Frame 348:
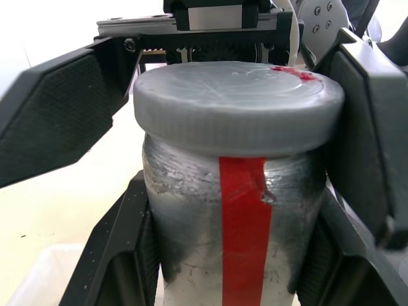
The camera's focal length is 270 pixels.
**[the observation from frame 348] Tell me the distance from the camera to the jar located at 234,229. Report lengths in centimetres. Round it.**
6

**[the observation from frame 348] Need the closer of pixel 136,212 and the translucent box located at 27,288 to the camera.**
pixel 136,212

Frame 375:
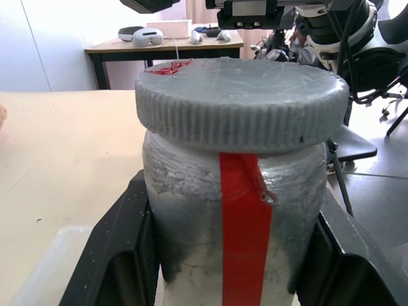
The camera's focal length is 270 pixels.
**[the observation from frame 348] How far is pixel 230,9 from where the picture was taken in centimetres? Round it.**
9

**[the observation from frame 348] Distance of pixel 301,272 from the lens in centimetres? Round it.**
7

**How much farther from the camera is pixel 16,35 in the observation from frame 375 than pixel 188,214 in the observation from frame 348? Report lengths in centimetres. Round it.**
78

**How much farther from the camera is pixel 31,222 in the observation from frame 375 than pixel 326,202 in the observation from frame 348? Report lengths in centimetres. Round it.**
19

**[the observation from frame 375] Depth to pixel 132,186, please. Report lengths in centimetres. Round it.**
7

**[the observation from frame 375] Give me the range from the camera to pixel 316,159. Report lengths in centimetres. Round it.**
6

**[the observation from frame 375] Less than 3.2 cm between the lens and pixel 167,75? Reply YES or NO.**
NO

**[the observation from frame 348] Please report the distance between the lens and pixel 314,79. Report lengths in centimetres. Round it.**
6

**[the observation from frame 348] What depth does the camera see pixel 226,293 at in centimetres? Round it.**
7

